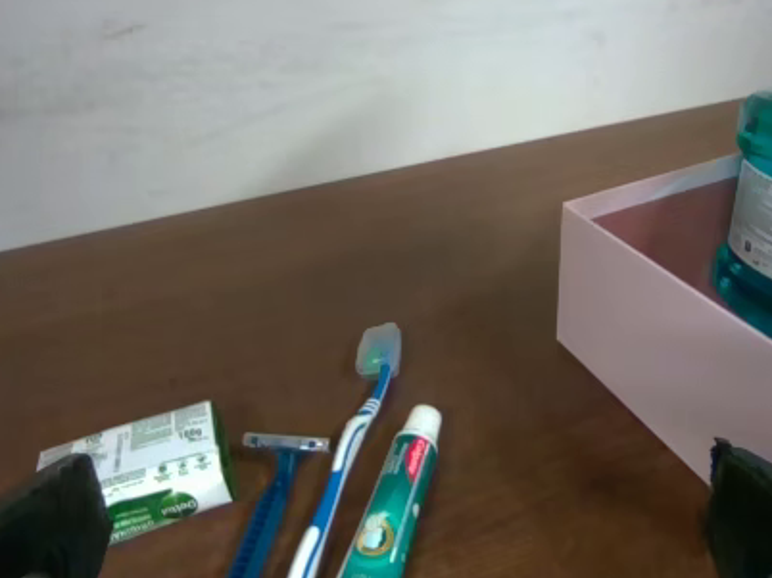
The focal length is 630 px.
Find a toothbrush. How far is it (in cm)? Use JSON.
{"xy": [352, 427], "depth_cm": 32.1}
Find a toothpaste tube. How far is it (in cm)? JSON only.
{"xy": [392, 513], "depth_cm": 26.6}
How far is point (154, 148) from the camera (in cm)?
56.4
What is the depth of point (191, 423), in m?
0.309
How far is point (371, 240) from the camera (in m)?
0.517
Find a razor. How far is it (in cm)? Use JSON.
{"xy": [275, 492], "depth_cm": 30.0}
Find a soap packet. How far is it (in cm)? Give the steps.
Pixel: (150, 465)
Edge pixels: (121, 426), (156, 529)
Size in the image = √((156 - 121)² + (529 - 426)²) = 109 px
Actual size ≈ 5.4 cm
Distance from the camera = focal length × actual size / size in the image = 630 × 5.4 / 109 = 31.2 cm
